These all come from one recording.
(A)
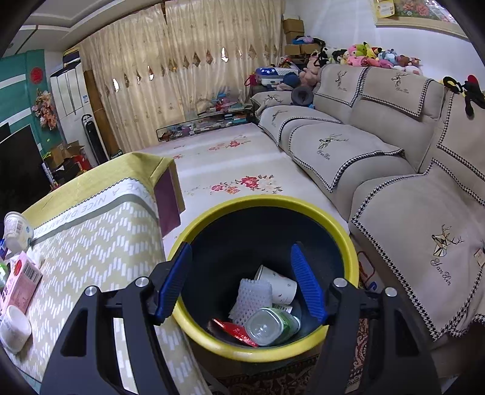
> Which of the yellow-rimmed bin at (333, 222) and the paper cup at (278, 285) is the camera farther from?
The paper cup sits farther back.
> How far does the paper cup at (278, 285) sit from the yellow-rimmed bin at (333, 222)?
Somewhere around 17.8 cm.
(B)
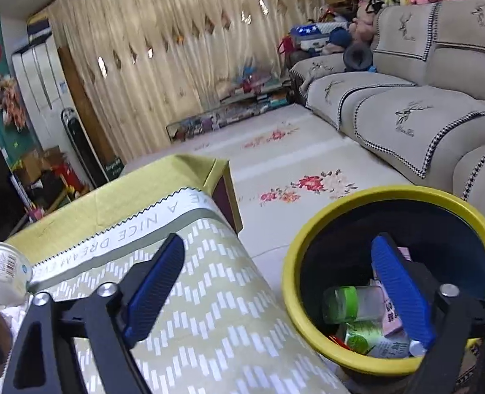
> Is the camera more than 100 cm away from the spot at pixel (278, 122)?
yes
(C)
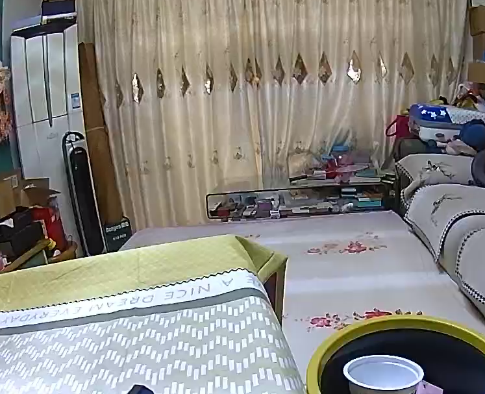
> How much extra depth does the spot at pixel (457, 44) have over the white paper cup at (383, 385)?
Approximately 226.8 cm.
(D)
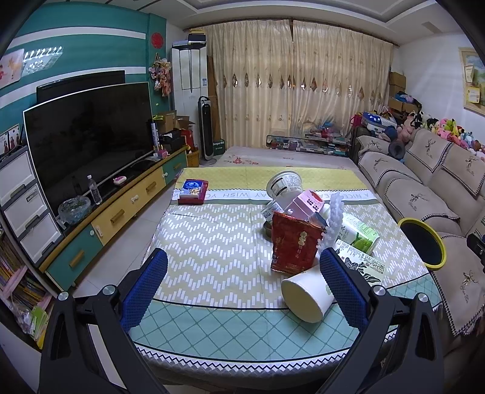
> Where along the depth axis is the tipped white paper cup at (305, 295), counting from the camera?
21.2 cm.
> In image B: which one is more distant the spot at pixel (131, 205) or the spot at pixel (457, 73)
It's the spot at pixel (457, 73).
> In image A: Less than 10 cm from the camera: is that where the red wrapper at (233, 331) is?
no
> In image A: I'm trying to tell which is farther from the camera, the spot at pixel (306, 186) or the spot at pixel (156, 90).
Looks like the spot at pixel (156, 90).
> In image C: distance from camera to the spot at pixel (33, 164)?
About 266.2 cm.
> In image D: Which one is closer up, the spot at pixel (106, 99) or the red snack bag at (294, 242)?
The red snack bag at (294, 242), it seems.
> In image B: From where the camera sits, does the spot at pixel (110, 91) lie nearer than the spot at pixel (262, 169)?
no
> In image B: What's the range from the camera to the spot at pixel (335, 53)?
Roughly 182.4 cm from the viewpoint.
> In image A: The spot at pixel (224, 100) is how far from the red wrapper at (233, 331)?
I get 282.2 cm.
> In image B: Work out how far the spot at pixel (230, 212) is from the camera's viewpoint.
That's 60.3 cm.
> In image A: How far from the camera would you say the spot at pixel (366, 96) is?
106.4 cm.
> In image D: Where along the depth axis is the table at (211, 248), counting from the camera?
About 37.2 cm.
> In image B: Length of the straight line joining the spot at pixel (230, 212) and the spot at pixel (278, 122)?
Looks like 164.2 cm.
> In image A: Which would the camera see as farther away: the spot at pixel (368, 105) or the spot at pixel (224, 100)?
The spot at pixel (224, 100) is farther.
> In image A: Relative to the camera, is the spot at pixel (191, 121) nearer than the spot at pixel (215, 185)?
no
